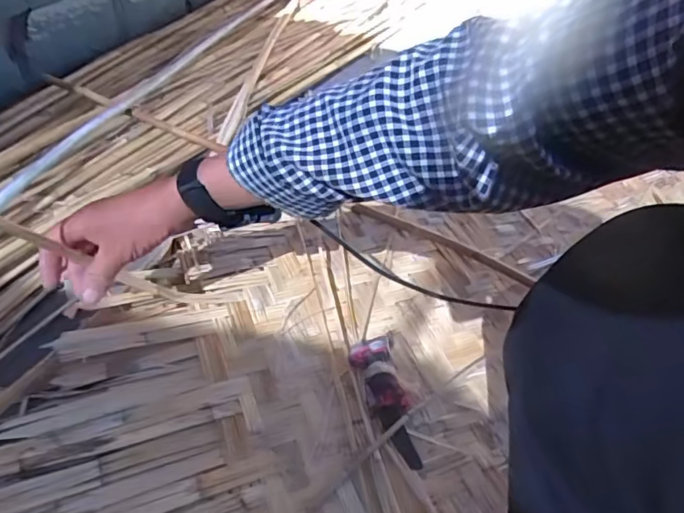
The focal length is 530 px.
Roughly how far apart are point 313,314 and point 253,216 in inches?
7.77

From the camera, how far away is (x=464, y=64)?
327 millimetres

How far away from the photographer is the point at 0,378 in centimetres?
54.9

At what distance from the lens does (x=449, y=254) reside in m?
0.785

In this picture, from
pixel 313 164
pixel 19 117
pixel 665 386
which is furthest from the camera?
pixel 19 117

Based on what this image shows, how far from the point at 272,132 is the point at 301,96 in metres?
0.785

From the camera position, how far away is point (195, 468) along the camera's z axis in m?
0.503

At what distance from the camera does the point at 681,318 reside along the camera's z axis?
0.669 ft

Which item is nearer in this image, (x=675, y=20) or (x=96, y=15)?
(x=675, y=20)

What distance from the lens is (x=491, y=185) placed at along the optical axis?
1.083 ft

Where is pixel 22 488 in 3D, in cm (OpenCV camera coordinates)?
(-28.2, 20.4, 46.8)

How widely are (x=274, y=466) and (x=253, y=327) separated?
0.173 meters

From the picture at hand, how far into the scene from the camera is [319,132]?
39.0 centimetres

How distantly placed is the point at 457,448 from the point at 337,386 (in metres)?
0.143

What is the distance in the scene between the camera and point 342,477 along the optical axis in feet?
1.674

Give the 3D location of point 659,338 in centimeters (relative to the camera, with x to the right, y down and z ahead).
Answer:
(12.3, 3.2, 20.6)

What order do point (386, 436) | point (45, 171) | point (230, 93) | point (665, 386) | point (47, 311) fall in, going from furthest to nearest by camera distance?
point (230, 93) > point (45, 171) > point (47, 311) > point (386, 436) > point (665, 386)

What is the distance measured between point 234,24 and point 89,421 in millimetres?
1077

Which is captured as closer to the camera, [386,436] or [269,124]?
[269,124]

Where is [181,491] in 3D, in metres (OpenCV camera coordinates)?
(-0.146, 0.215, 0.485)

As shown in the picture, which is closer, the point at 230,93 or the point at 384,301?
the point at 384,301

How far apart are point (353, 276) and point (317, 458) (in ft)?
0.847

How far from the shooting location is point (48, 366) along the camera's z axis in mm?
546
